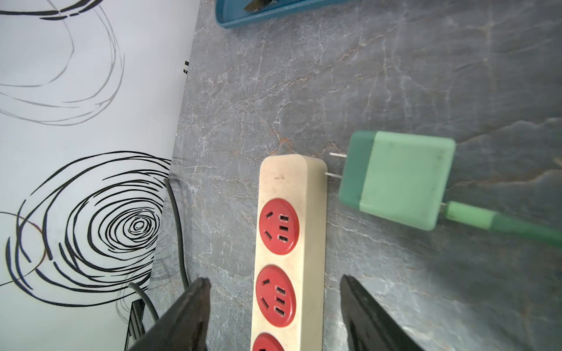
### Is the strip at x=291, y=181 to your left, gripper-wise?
Nope

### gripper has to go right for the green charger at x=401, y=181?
Yep

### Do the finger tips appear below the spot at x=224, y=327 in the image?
Nope

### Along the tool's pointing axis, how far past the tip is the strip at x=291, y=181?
About 5.6 cm

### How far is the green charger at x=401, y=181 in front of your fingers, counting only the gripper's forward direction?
About 2.1 cm

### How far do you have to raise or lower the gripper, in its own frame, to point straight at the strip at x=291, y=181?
2.4 cm up

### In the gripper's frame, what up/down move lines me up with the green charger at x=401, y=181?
4.3 cm up

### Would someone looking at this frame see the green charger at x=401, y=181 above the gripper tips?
Yep

